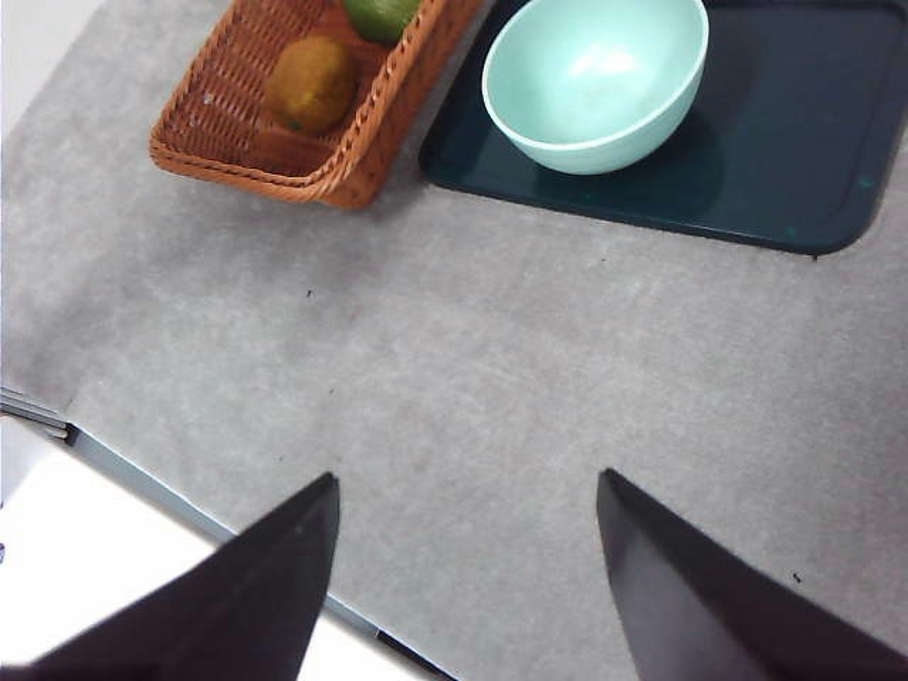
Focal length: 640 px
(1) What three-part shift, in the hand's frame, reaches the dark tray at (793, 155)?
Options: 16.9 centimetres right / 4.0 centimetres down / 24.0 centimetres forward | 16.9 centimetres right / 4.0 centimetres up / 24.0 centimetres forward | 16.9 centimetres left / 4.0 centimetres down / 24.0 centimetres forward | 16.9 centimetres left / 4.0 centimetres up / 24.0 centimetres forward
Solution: 16.9 centimetres right / 4.0 centimetres up / 24.0 centimetres forward
